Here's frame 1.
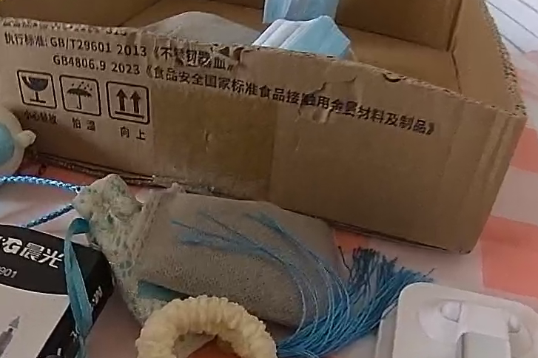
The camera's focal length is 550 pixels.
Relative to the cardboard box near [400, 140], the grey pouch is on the left in the image.
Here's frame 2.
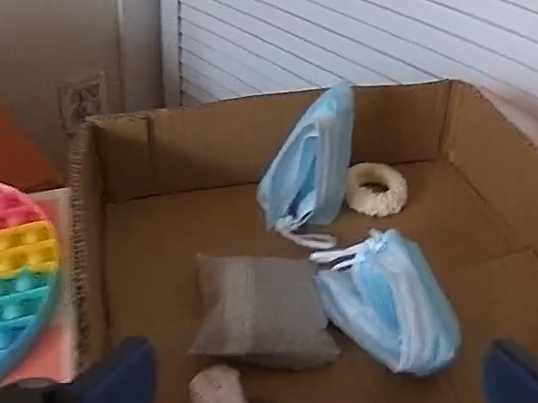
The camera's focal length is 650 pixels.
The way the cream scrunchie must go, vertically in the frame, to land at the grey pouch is down.
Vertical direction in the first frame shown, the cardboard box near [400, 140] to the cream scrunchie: down.
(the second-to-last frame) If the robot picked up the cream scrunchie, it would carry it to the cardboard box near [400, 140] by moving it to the right in the frame.
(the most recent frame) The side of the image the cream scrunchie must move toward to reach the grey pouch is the left.
